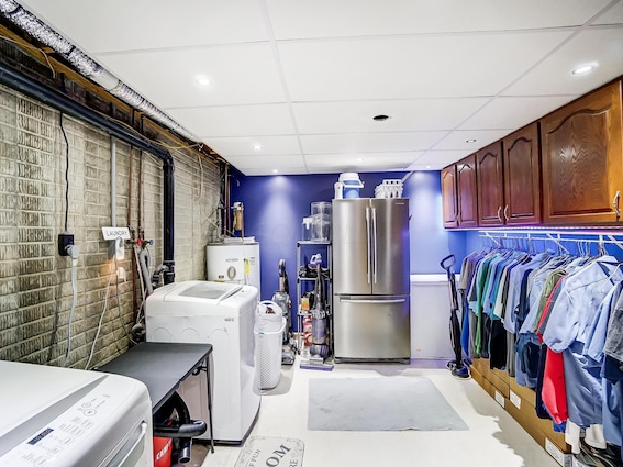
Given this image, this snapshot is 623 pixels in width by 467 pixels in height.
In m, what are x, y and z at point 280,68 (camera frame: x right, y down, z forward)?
(-0.15, -0.79, 1.59)

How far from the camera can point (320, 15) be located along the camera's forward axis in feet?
3.96

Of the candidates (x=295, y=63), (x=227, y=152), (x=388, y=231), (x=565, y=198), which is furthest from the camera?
(x=388, y=231)

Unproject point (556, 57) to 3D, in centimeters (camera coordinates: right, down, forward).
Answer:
(111, -80, 154)

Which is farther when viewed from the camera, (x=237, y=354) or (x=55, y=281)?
(x=237, y=354)

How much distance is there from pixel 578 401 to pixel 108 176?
2.87m

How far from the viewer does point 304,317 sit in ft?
13.1

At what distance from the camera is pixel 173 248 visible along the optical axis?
2.58 meters

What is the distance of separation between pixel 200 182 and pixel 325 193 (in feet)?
5.47

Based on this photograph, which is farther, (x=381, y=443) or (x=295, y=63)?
(x=381, y=443)

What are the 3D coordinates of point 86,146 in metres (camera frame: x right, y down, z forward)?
(-1.24, -0.48, 1.79)

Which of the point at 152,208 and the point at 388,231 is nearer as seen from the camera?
the point at 152,208

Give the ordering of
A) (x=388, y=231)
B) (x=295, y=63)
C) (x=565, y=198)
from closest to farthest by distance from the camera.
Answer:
(x=295, y=63) → (x=565, y=198) → (x=388, y=231)

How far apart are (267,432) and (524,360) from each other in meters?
1.83

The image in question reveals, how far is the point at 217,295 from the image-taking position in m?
2.34

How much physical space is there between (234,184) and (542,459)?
13.0 ft

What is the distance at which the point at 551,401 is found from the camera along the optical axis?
187 centimetres

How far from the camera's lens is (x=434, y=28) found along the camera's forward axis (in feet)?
4.27

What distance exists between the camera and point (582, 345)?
5.72 feet

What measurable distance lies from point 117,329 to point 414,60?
2.23 meters

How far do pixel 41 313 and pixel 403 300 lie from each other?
3205 millimetres

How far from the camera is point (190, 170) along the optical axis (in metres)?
3.17

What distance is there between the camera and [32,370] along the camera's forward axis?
110 cm
